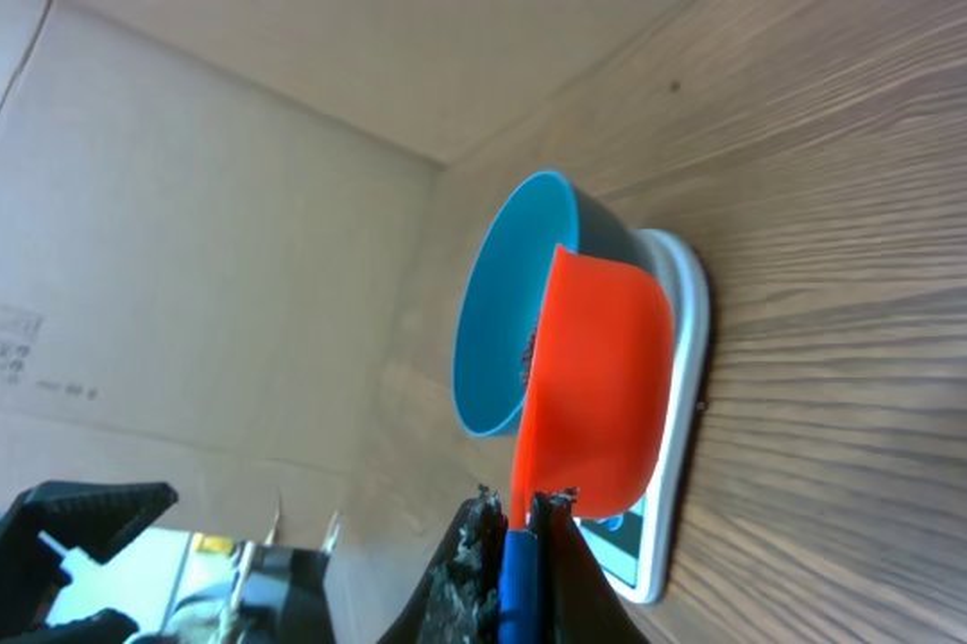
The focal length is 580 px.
Q: teleop check: sideways distance from claw to the round deep bright blue bowl near (550, 215)? Reply in plain English.
A: The lateral offset of the round deep bright blue bowl near (550, 215) from the gripper fingertips is 0.4 inches right.
Q: teleop check: sideways distance from claw to the orange scoop near (602, 347)? Reply in plain English.
A: The lateral offset of the orange scoop near (602, 347) from the gripper fingertips is 0.5 inches right.
Q: Tool tip moves 7 inches along its heading. Still short of the round deep bright blue bowl near (550, 215) afterwards?
A: yes
Q: How far to go forward till I'm level with the orange scoop near (602, 347)? Reply in plain English.
A: For the fingertips to be even with the orange scoop near (602, 347), the arm must advance 1.2 inches.
